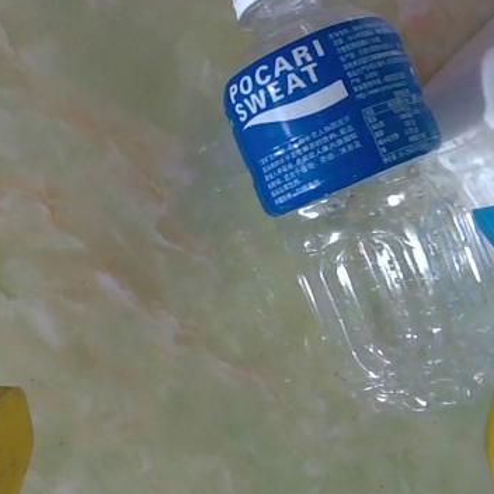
Q: Need to align with the blue Pocari Sweat label at [334, 124]: what's my horizontal and vertical correction?
a) 2.2 cm to the left, 1.6 cm up b) 2.2 cm to the right, 1.6 cm up
A: b
Q: Camera distance of the blue Pocari Sweat label at [334, 124]?
a) 2.4 cm b) 16.1 cm c) 4.6 cm d) 8.6 cm
A: b
